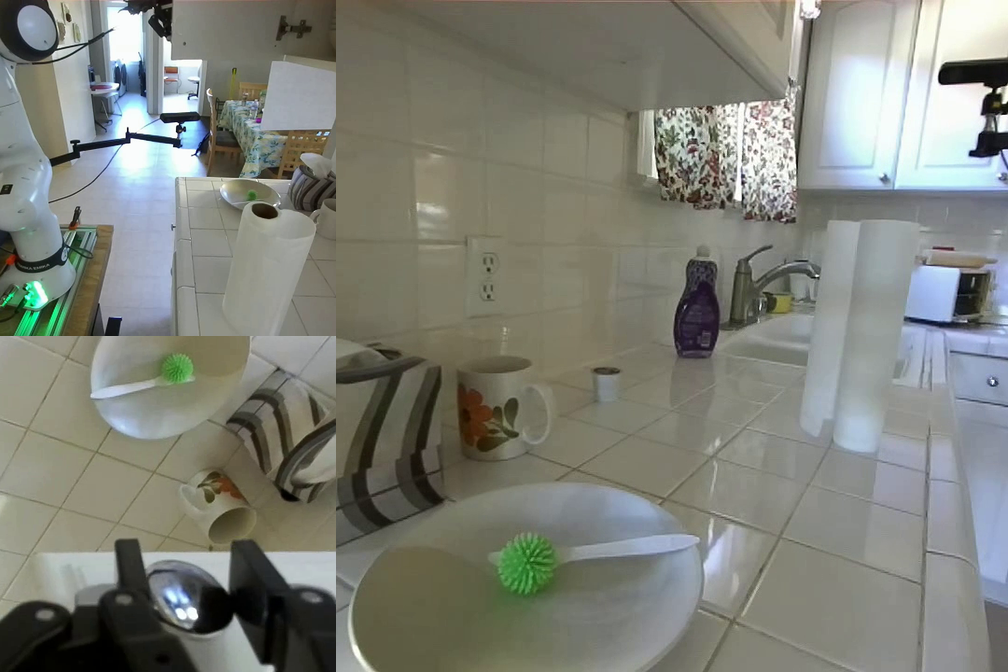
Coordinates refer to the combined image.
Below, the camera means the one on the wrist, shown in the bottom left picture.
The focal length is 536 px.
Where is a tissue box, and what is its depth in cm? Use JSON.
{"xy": [272, 426], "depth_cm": 73.9}
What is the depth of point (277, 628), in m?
0.13
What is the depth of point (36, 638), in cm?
11.1
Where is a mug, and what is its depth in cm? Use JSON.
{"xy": [217, 499], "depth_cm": 81.0}
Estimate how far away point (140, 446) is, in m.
0.80
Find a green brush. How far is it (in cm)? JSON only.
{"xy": [177, 369], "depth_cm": 69.4}
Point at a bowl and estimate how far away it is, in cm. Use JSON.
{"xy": [126, 415], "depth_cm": 72.1}
